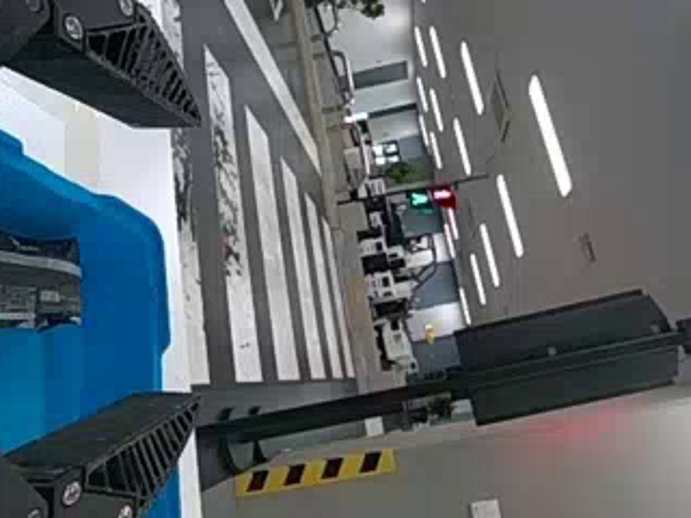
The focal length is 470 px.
distance point (547, 281) to point (309, 441) (centimeters): 348
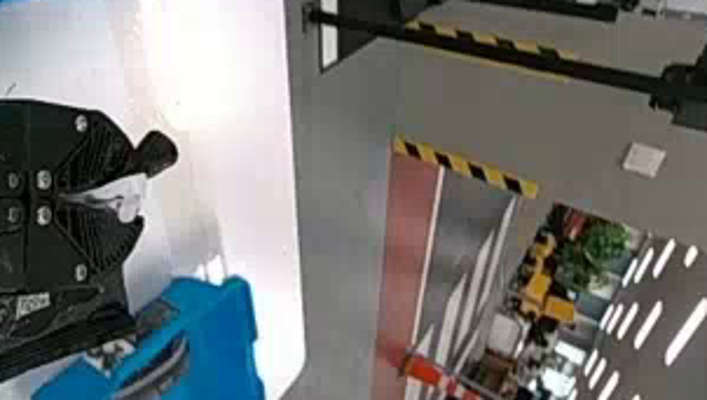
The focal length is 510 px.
distance point (242, 71) to point (602, 333) (centimeters): 1093
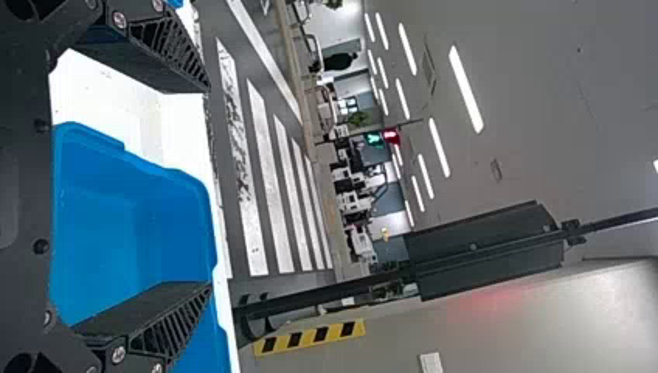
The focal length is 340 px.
distance point (387, 213) to point (249, 296) (centimeters): 637
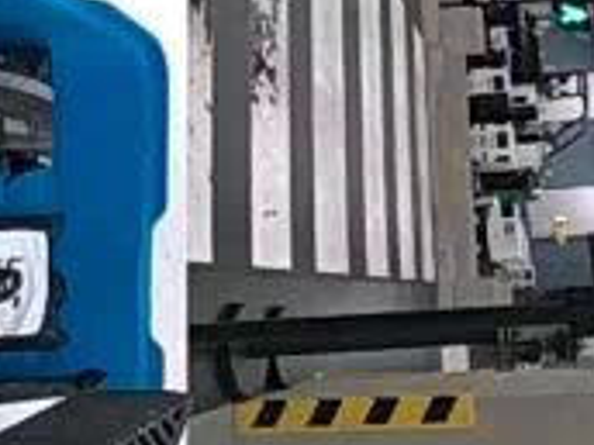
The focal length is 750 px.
distance point (257, 398) to point (298, 415) (centimeters): 18
